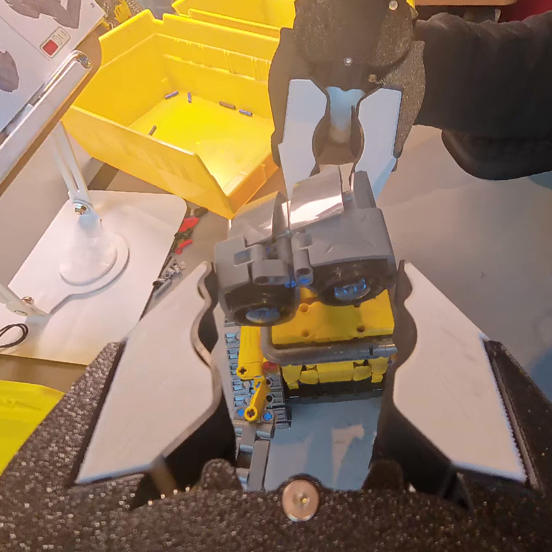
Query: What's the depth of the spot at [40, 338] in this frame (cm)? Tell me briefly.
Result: Looking through the camera, the spot at [40, 338] is about 35.2 cm away.
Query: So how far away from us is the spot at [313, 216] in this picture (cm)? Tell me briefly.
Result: Looking through the camera, the spot at [313, 216] is about 13.7 cm away.
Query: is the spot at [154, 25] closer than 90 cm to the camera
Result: Yes.
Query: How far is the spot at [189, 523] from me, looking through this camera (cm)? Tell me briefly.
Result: From the viewpoint of this photo, the spot at [189, 523] is 4.9 cm away.
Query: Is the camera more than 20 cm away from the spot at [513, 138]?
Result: Yes.
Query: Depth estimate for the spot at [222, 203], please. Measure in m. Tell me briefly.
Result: In camera coordinates, the spot at [222, 203] has a depth of 0.378 m.
